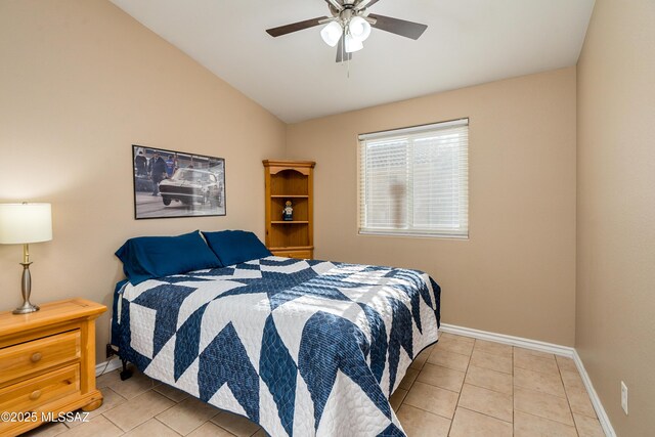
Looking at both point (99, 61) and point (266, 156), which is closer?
point (99, 61)

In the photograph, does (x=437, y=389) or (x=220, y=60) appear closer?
(x=437, y=389)

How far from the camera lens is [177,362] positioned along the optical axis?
6.00ft

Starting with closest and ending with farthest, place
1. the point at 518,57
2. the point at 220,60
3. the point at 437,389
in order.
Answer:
the point at 437,389
the point at 518,57
the point at 220,60

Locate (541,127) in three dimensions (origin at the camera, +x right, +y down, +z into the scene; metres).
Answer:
(1.89, -0.80, 2.69)

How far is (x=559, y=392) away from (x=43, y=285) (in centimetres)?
360

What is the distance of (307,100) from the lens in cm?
364

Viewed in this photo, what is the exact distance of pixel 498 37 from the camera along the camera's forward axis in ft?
7.75

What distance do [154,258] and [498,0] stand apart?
312 centimetres

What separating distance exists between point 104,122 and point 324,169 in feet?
7.58

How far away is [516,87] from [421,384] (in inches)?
105

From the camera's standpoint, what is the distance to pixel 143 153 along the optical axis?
105 inches

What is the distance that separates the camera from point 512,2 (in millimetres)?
2059

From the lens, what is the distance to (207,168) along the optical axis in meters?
3.22

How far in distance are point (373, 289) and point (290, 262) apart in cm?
120

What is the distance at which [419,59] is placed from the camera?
2.72 metres

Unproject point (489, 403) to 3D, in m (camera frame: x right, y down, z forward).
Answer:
(1.04, 1.19, 1.96)

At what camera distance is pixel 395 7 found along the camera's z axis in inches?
85.8

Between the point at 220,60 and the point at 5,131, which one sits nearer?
the point at 5,131

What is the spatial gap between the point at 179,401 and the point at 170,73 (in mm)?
2754

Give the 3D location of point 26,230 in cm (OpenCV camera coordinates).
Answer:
(-174, 7, 176)

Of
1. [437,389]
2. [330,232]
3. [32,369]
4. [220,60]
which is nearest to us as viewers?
[32,369]

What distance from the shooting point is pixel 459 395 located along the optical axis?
2.05m
